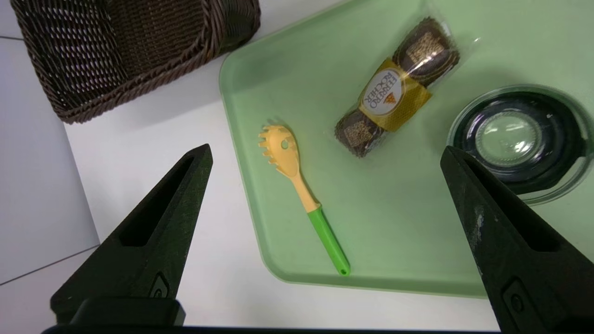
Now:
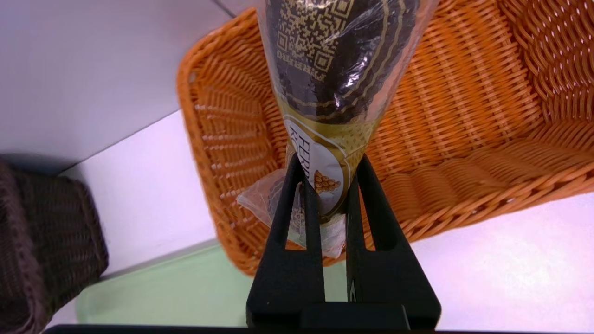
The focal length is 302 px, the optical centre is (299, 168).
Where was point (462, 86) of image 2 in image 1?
out of view
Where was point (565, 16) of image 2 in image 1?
out of view
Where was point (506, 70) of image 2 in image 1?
out of view
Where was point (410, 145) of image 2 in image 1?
out of view
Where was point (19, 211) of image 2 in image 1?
out of view
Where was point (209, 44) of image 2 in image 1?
out of view
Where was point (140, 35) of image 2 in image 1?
out of view
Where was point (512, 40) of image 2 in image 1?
out of view
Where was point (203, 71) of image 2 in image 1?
out of view
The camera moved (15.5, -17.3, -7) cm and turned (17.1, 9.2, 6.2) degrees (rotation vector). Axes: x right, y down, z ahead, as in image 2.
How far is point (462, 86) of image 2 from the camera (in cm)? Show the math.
In image 1: out of view, so can't triangulate
Depth by eye ≈ 25.5 cm
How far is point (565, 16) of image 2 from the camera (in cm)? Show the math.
In image 1: out of view, so can't triangulate
Depth by eye ≈ 19.8 cm
